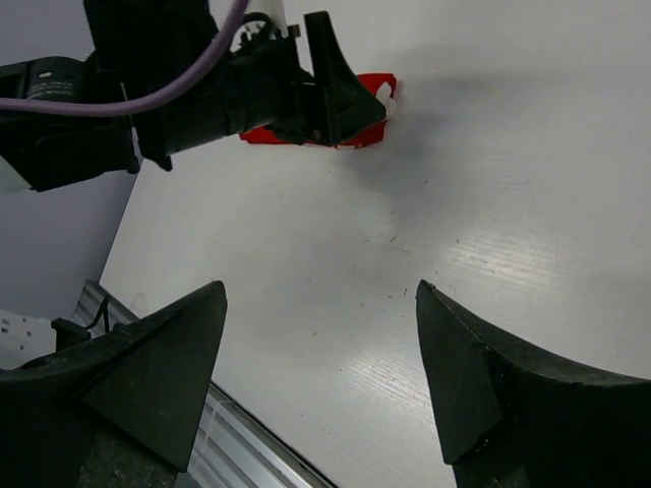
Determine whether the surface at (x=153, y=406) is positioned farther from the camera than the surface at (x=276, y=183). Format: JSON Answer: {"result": false}
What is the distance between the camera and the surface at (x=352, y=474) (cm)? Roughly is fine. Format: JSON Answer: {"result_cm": 34}
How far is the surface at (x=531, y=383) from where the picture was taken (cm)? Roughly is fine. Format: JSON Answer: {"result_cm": 6}
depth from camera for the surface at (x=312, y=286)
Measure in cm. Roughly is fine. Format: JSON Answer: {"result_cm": 43}
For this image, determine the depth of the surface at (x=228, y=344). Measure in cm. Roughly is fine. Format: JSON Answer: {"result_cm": 49}
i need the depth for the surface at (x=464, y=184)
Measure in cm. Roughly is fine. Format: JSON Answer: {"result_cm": 35}
